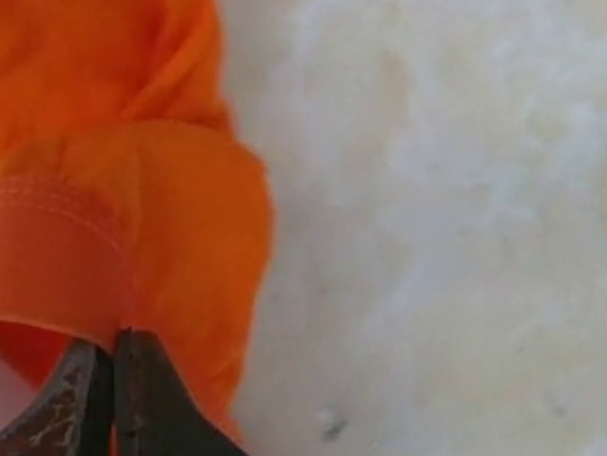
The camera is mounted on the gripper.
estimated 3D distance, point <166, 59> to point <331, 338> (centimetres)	8.0
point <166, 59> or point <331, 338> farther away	point <331, 338>
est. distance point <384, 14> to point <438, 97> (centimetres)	2.4
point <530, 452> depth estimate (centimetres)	26.6
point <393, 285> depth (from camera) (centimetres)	23.9
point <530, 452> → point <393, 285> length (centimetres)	6.4
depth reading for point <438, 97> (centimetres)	23.5
